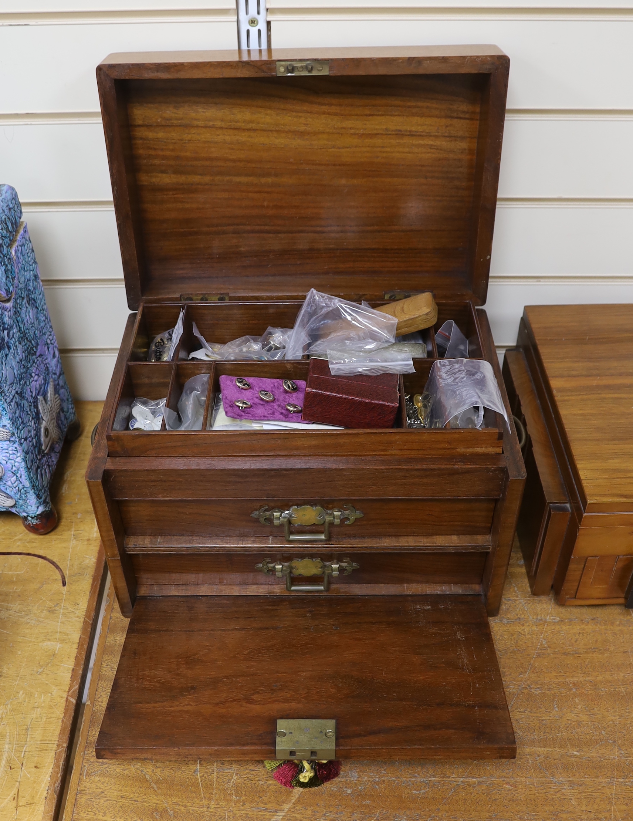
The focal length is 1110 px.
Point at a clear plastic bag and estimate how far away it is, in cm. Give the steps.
Location: (338, 327)
Edges: (292, 328), (396, 324)
Size in the image = sqrt((396 - 292)^2 + (328 - 324)^2) = 104 px
Physical size ≈ 8.7 cm
Depth = focal length * physical size / size in the image = 1110 * 8.7 / 104 = 92.9 cm
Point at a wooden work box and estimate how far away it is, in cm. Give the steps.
Location: (304, 499)
Edges: (299, 56), (309, 755)
Size in the image = sqrt((309 - 299)^2 + (755 - 56)^2) = 699 px
Physical size ≈ 55.1 cm
Depth = focal length * physical size / size in the image = 1110 * 55.1 / 699 = 87.5 cm
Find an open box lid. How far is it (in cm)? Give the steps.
Location: (304, 171)
Edges: (110, 171), (497, 167)
Size in the image = sqrt((497 - 110)^2 + (171 - 167)^2) = 387 px
Physical size ≈ 32.3 cm
Depth = focal length * physical size / size in the image = 1110 * 32.3 / 387 = 92.6 cm
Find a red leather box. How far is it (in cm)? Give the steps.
Location: (350, 398)
Edges: (305, 392), (397, 405)
Size in the image = sqrt((397 - 305)^2 + (405 - 392)^2) = 93 px
Physical size ≈ 7.0 cm
Depth = focal length * physical size / size in the image = 1110 * 7.0 / 93 = 83.5 cm
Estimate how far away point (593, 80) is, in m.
0.929
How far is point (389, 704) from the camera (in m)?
0.814
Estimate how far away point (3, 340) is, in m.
0.882
